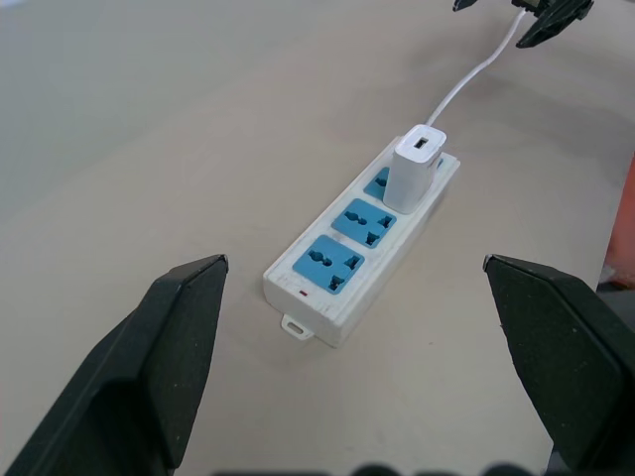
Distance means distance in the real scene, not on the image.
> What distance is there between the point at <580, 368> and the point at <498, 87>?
41.7 cm.
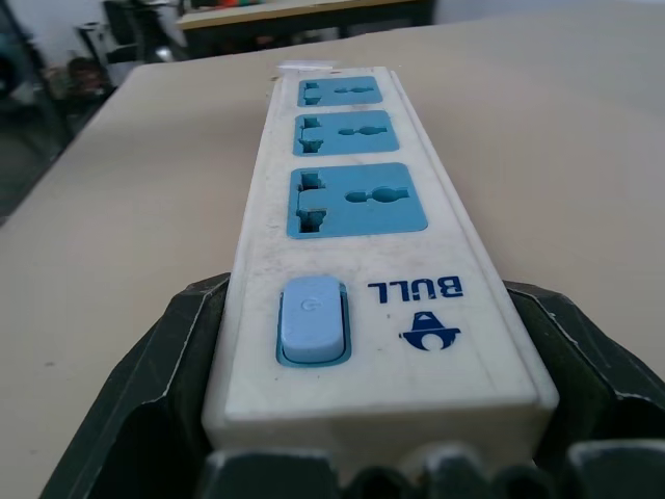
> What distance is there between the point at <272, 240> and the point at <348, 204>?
2.3 cm.
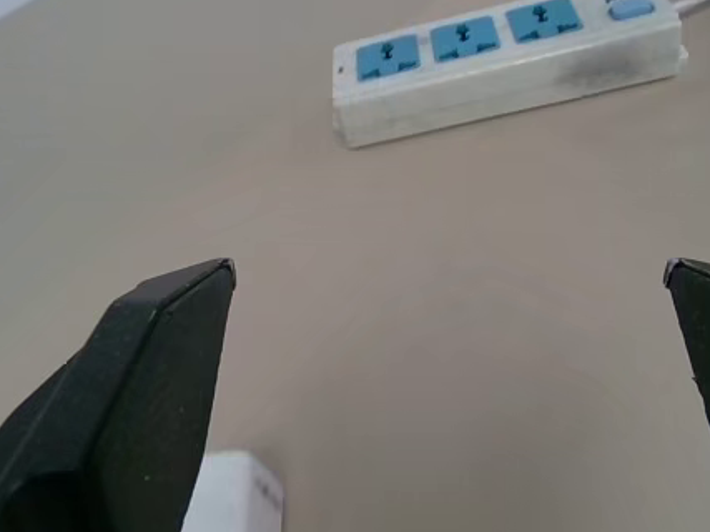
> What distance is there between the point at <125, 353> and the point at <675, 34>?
31.1 cm.
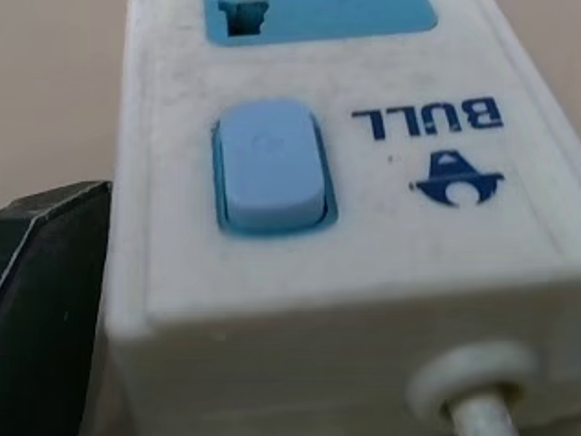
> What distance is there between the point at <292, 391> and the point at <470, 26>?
5.3 cm.
